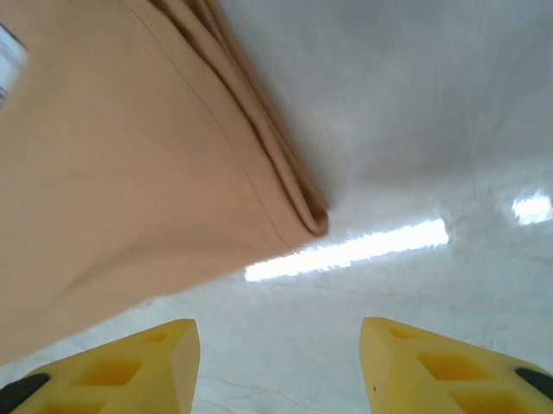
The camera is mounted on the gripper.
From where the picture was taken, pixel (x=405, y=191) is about 4.6 inches away.
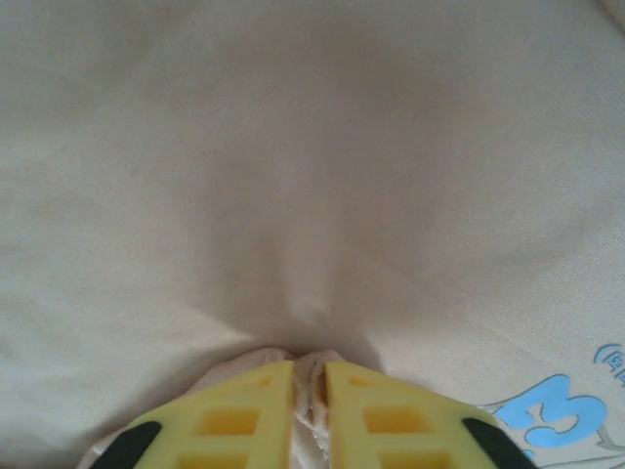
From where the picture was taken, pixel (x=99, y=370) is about 4.2 inches away.
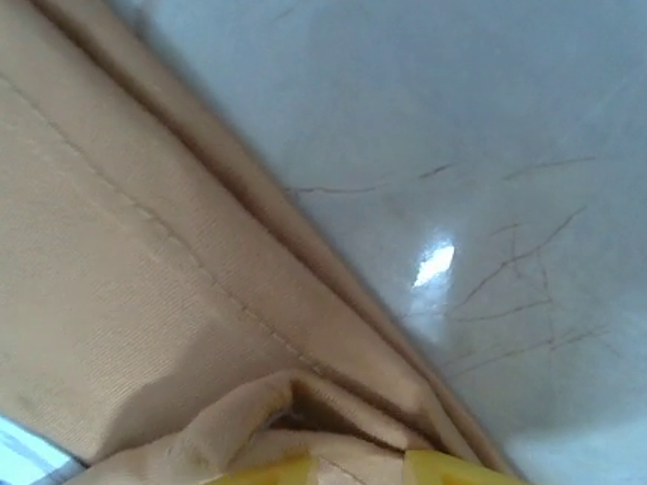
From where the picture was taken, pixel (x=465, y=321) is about 3.2 inches away.
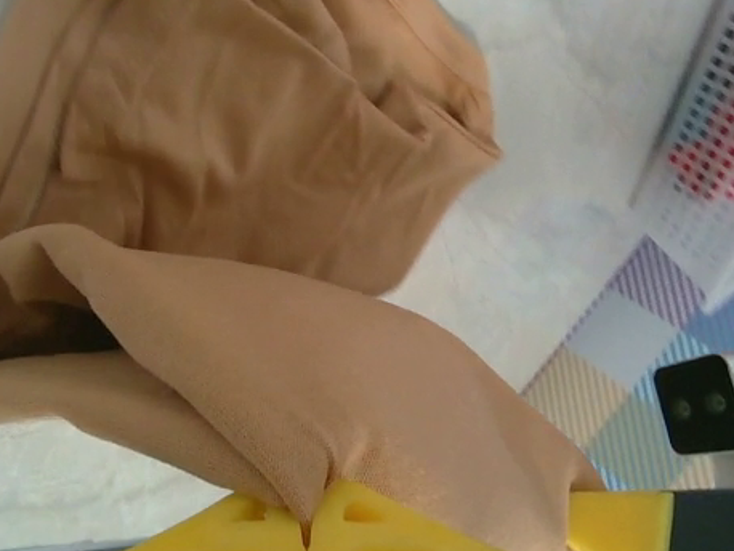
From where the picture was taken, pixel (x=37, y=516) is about 10.6 inches away.
